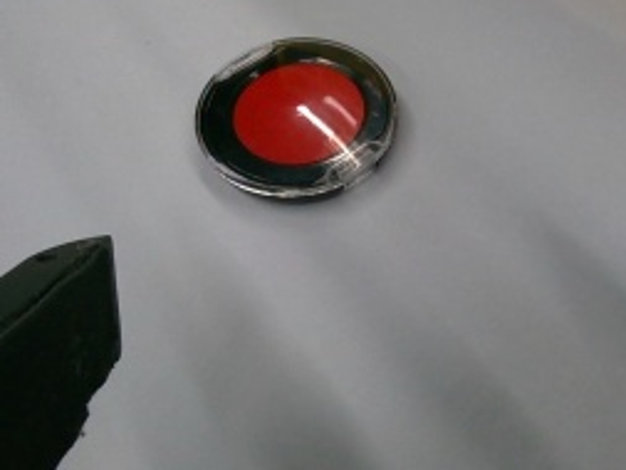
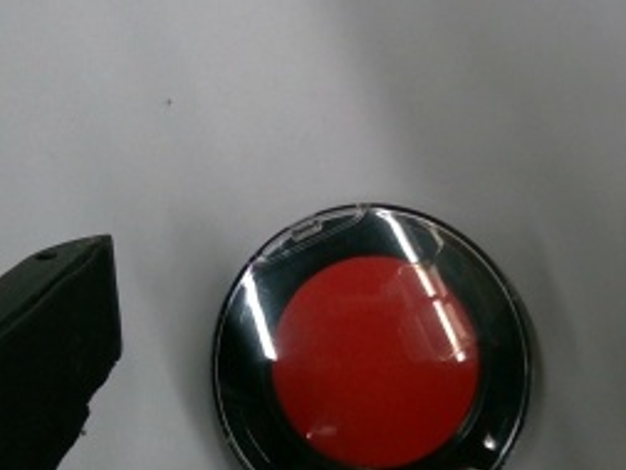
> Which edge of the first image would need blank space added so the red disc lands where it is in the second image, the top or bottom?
top
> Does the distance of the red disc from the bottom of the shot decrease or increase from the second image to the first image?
increase
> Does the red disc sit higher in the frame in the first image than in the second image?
yes
